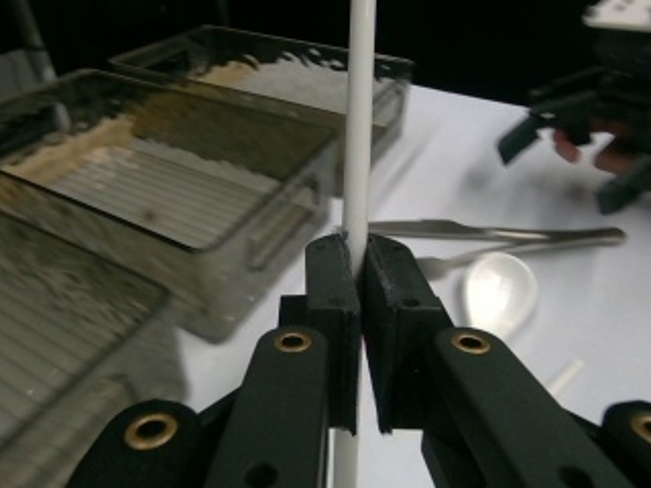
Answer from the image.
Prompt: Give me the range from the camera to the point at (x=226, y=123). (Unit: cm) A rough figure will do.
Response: about 36cm

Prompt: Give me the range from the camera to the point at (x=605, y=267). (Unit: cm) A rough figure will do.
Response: about 33cm

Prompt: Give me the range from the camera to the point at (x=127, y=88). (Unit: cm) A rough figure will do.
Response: about 40cm

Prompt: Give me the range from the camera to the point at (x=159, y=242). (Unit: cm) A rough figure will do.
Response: about 22cm

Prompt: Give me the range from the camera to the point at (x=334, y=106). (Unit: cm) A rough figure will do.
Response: about 50cm

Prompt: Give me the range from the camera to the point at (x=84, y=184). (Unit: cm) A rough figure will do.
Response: about 39cm

